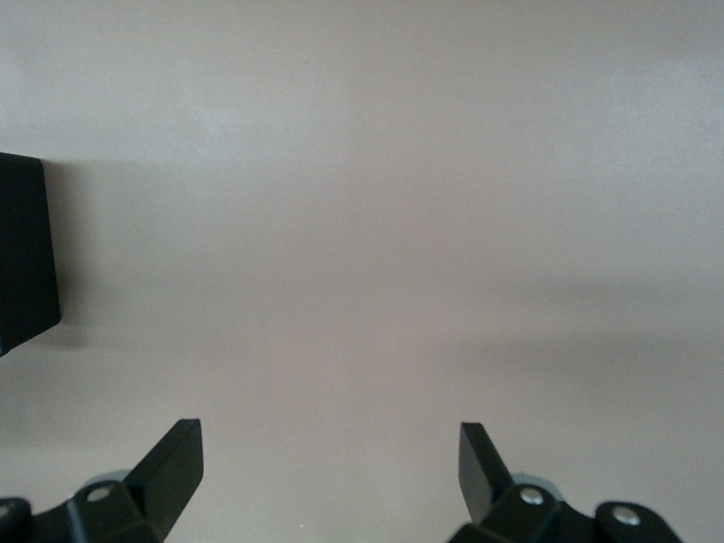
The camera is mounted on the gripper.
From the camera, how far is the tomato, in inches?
Tomato not visible

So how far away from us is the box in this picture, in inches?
20.7

